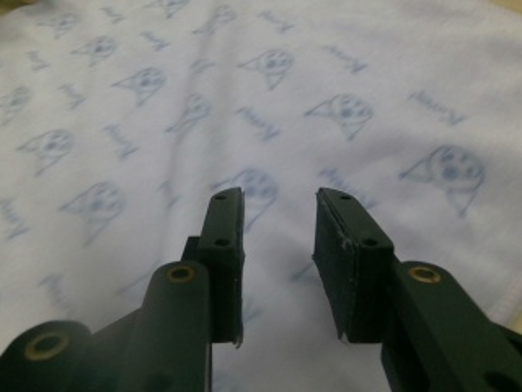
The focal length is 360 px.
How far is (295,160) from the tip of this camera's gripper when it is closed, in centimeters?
4.6

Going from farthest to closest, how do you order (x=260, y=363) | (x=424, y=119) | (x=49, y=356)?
(x=424, y=119)
(x=260, y=363)
(x=49, y=356)

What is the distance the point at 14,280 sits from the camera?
138 mm

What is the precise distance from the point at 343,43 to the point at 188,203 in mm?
120

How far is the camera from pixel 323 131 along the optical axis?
0.159m

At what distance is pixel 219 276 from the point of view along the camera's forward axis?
0.075 meters

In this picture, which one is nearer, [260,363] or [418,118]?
[260,363]

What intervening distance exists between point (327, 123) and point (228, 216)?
0.090m

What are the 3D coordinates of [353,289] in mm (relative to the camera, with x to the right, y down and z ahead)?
(19, 19, 74)

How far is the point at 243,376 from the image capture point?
0.112 m

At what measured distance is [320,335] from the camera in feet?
0.378

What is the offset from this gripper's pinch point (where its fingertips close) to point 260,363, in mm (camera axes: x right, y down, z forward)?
(-5, 47, 0)

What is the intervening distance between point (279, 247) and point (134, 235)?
5.9 cm

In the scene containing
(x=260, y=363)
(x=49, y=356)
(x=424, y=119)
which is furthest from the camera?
(x=424, y=119)

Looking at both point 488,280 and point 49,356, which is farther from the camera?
point 488,280

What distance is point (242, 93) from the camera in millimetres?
178

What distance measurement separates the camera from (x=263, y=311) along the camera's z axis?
12.1 cm

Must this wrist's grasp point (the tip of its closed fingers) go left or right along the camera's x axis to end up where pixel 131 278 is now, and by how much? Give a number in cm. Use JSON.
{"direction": "left", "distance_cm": 5.4}

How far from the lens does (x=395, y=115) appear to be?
0.158 metres

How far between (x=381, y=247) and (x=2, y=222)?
16.2 cm

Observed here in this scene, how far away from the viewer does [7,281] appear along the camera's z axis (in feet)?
0.453

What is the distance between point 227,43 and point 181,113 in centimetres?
5.6

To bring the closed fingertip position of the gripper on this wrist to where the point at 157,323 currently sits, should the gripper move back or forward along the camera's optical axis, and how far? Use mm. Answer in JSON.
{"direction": "back", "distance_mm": 55}

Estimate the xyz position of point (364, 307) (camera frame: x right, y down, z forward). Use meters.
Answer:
(0.022, 0.023, 0.075)

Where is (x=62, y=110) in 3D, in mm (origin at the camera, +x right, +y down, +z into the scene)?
(-109, -47, 191)

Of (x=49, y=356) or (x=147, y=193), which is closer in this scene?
(x=49, y=356)

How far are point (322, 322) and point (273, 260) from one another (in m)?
0.027
